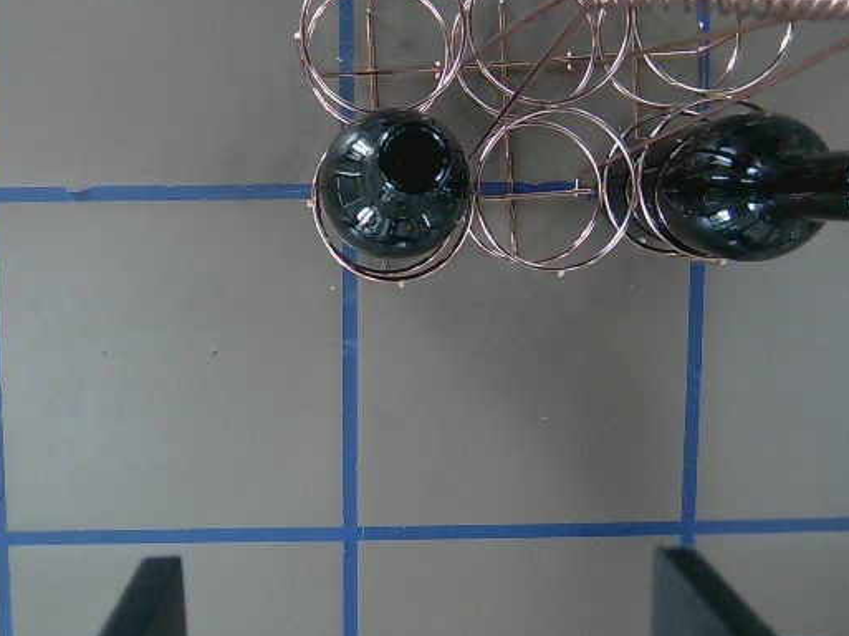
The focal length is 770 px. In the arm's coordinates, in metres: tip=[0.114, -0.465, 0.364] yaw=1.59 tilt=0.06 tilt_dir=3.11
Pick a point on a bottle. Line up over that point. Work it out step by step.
Bottle: pixel (394, 173)
Spot straight below the gripper: (374, 351)
Offset right in the picture ≈ 0.003 m
Offset up in the picture ≈ 0.094 m
Picture right, in the arm's axes = (cos(yaw), sin(yaw)) = (cos(1.59), sin(1.59)) = (-0.019, 1.000)
Picture up, in the arm's axes = (-sin(yaw), cos(yaw)) = (-1.000, -0.019)
Move = offset right × picture right + offset up × picture up = 0.003 × (-0.019, 1.000) + 0.094 × (-1.000, -0.019) = (-0.094, 0.001) m
Goal = tip + move = (0.114, -0.465) + (-0.094, 0.001) = (0.020, -0.464) m
Distance to move = √((-0.094)² + 0.001²) = 0.094 m
Lined up before the move (within 0.02 m)? 0.094 ≥ 0.02, so no
